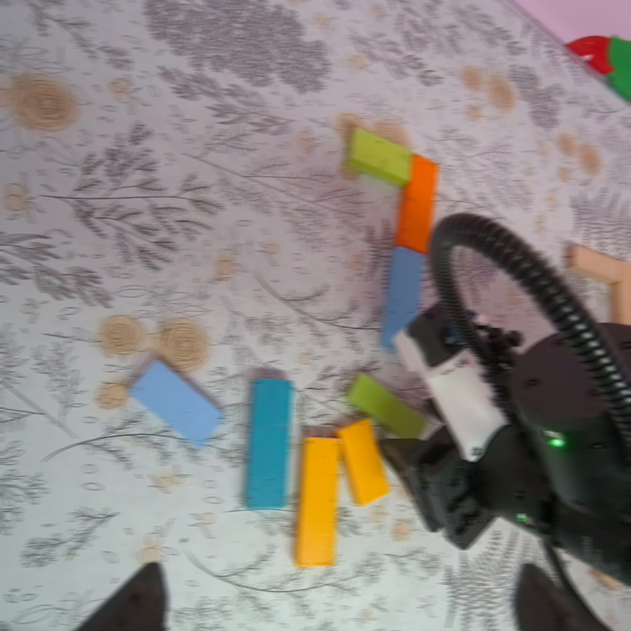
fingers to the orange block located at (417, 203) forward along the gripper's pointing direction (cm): 32.9
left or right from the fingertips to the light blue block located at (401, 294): right
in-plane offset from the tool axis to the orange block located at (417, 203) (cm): right 6.9, then up 3.4
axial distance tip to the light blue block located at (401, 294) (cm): 27.7
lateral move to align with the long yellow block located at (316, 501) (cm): left 2.1
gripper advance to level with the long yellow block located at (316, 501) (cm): 16.4
